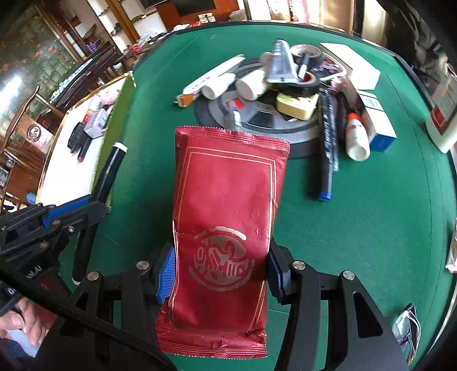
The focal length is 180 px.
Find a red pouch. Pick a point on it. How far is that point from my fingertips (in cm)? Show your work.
Where the fingertips would meet: pixel (222, 238), depth ≈ 12.9 cm
Red pouch: pixel (229, 174), depth ≈ 9.6 cm
Forward = object depth - fingertip depth = 9.6 - 12.9 = -3.3 cm
Right of the fingertips ≈ 0.4 cm
Down from the fingertips ≈ -4.5 cm
Total distance = √(forward² + right² + down²) = √((-3.3)² + 0.4² + (-4.5)²) = 5.6 cm
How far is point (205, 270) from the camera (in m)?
0.087
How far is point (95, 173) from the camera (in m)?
0.186
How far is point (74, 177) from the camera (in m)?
0.258
